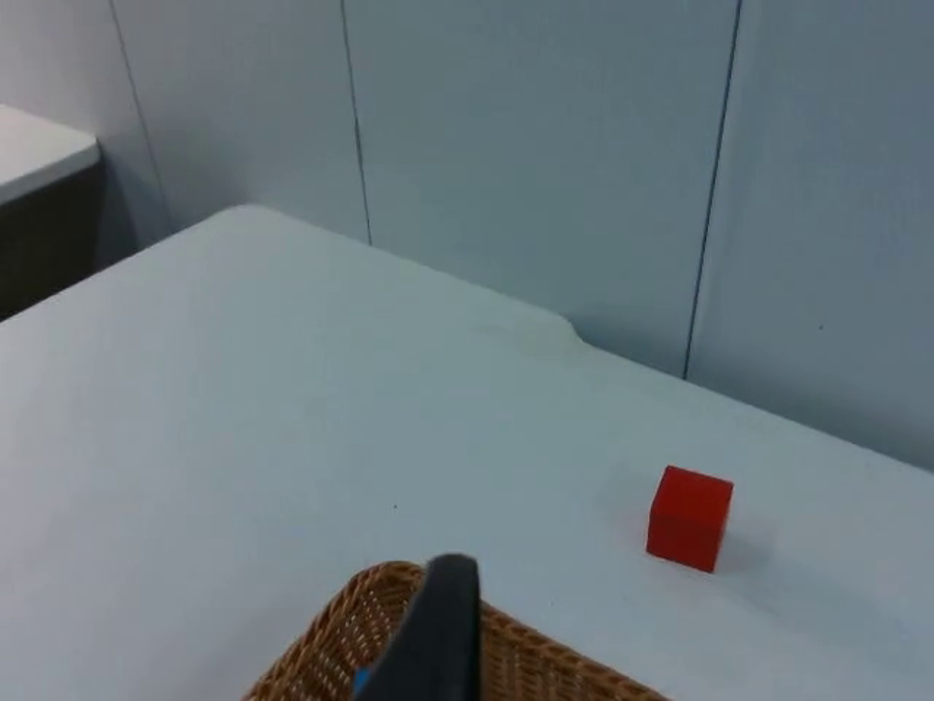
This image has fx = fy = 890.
<question>how wide the red cube is?</question>
<answer>Roughly 5.1 centimetres.</answer>
<question>distance from camera to the basket?</question>
<answer>That's 52.9 centimetres.</answer>
<question>Compute the norm of the vector from the basket seen at (523, 665) to the red cube seen at (692, 500).</question>
<answer>About 18.6 centimetres, straight-line.</answer>
<question>How far is the red cube from where the picture was taken?</question>
<answer>I'd estimate 63.6 centimetres.</answer>
